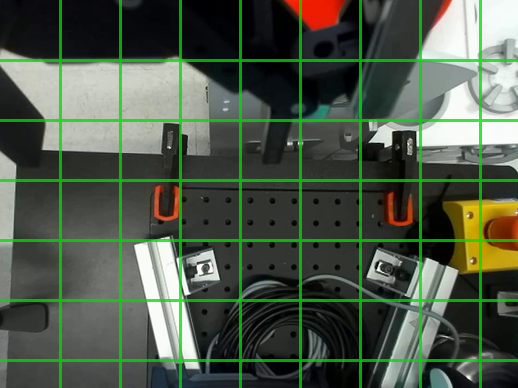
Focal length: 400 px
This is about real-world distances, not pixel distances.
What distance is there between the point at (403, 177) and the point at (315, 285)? 6.1 inches.
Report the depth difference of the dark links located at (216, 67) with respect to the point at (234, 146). -23.9 inches.
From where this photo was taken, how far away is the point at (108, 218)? 17.8 inches.
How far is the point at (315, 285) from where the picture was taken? 18.1 inches.
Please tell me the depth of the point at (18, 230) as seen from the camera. 17.3 inches.
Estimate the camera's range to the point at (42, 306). 17.2 inches.
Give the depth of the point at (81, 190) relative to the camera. 17.7 inches.
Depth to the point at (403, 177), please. 18.1 inches.
